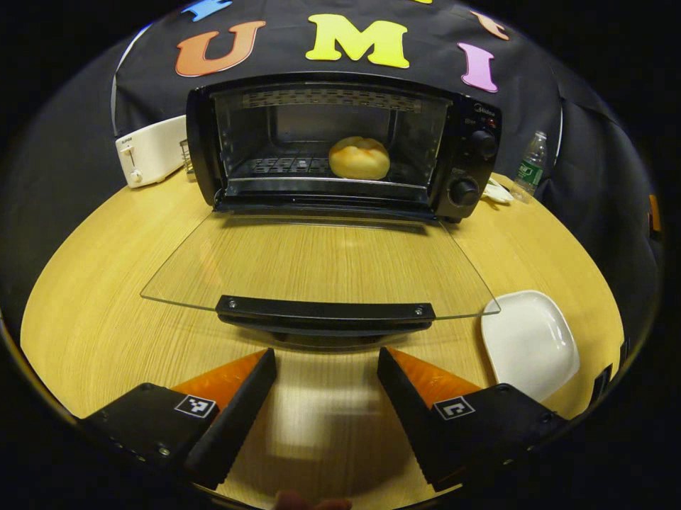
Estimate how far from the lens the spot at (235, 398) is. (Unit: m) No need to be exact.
0.08m.
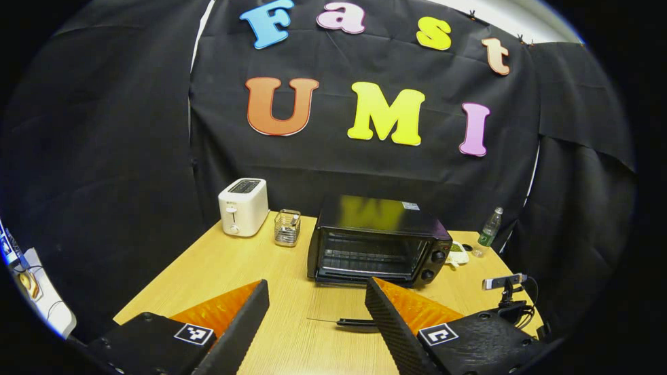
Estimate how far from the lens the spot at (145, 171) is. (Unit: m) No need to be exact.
0.58m.
